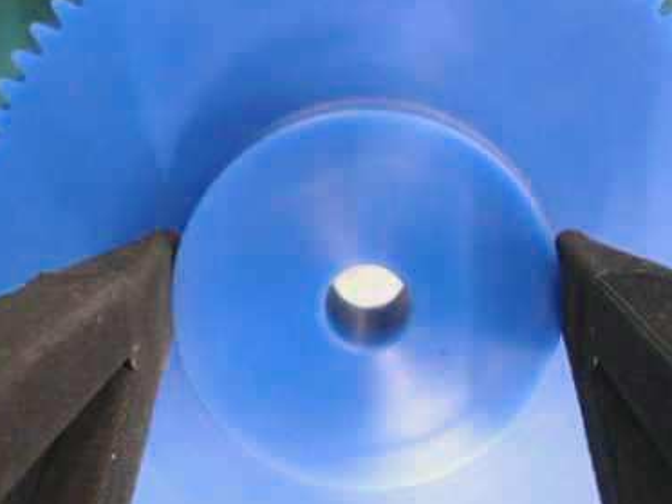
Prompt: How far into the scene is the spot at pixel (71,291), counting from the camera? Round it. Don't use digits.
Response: twelve centimetres

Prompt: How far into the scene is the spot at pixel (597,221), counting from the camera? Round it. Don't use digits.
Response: sixteen centimetres

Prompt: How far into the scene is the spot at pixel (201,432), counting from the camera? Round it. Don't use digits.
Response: sixteen centimetres

